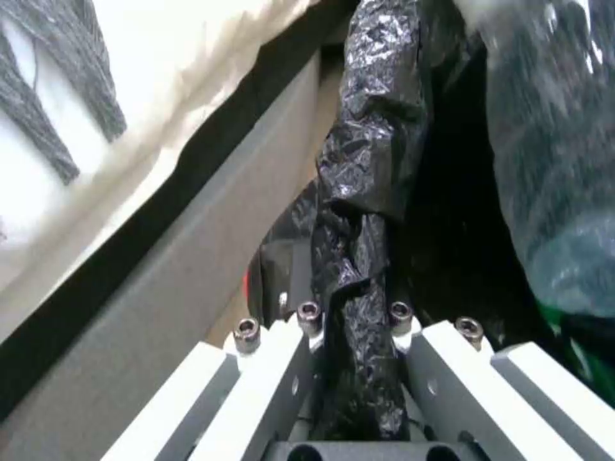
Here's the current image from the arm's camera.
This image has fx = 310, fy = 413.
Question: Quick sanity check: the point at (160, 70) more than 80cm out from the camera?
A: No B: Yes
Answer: A

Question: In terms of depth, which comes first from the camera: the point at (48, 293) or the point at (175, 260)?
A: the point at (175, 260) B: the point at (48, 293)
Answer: B

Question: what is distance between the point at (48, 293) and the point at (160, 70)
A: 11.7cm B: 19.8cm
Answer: B

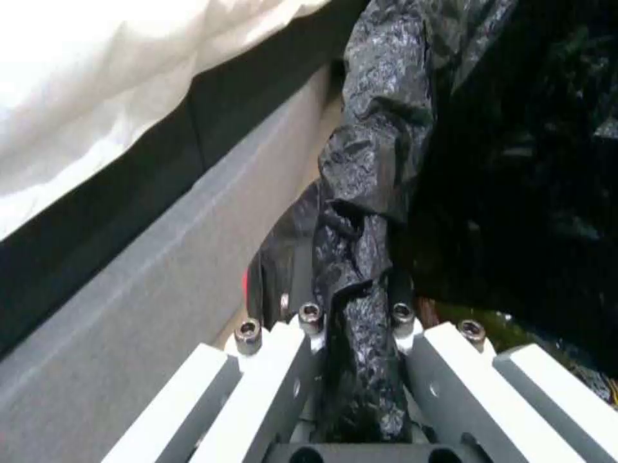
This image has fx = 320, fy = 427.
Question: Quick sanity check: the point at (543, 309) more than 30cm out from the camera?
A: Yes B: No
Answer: B

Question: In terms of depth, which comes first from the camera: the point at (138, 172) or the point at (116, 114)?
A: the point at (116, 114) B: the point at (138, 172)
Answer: A

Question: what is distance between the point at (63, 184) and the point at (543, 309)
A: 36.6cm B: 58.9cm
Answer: A

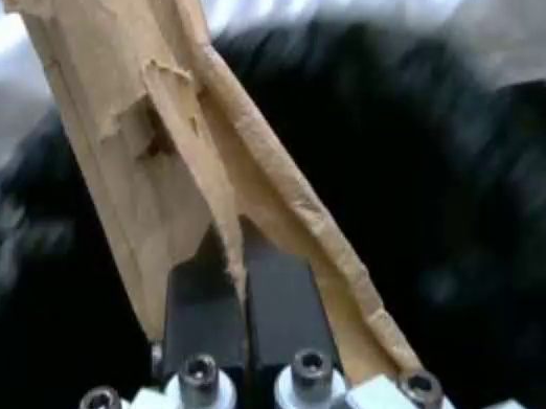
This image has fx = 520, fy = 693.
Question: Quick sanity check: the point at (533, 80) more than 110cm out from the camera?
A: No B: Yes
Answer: A

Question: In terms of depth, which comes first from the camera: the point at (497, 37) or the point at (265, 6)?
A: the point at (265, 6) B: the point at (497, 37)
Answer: A

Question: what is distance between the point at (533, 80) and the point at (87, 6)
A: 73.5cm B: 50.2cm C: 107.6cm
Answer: A

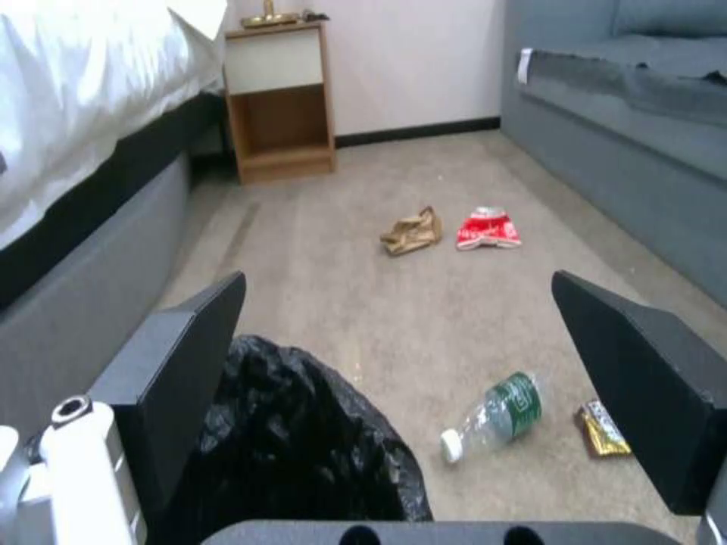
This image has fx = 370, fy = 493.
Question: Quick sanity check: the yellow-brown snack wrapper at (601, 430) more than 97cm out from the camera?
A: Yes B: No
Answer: B

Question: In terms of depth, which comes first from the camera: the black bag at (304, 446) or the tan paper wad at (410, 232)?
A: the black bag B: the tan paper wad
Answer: A

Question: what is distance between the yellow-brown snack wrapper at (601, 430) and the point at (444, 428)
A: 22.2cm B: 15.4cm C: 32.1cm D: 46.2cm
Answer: A

